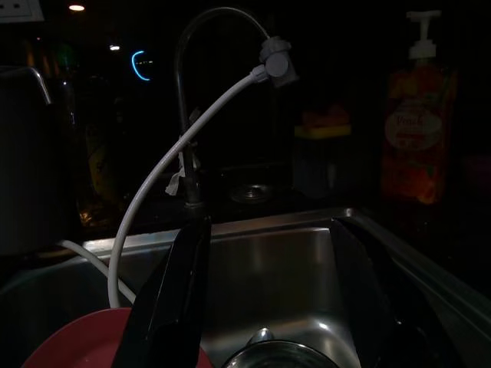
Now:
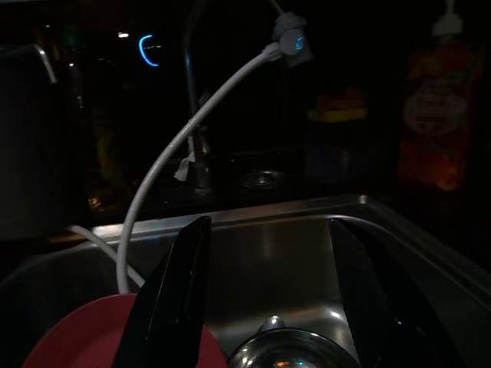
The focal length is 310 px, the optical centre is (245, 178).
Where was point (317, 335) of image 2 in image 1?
[305, 346]
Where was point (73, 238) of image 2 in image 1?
[63, 253]
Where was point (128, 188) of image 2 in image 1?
[119, 203]
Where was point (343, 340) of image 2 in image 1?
[330, 351]
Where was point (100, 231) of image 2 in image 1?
[91, 246]
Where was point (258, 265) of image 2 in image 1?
[248, 278]
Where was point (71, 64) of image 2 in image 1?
[65, 83]
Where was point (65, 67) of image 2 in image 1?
[59, 85]
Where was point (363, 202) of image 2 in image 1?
[348, 215]
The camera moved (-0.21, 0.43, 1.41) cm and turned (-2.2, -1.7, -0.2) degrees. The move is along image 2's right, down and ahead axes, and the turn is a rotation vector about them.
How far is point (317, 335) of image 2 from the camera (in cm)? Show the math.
Match in image 1: (305, 346)
Lens distortion: small
Corrected for the turn = (305, 346) rotated by (2.2, 1.7, 0.2) degrees = (313, 332)
Parallax in x = 313 − 317 = -4 px, too small to triangulate
Estimated depth ≈ 40.1 cm
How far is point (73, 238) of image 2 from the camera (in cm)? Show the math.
Match in image 1: (63, 253)
Lens distortion: small
Corrected for the turn = (63, 253) rotated by (2.2, 1.7, 0.2) degrees = (76, 239)
Parallax in x = 76 − 73 = 3 px, too small to triangulate
Estimated depth ≈ 44.0 cm
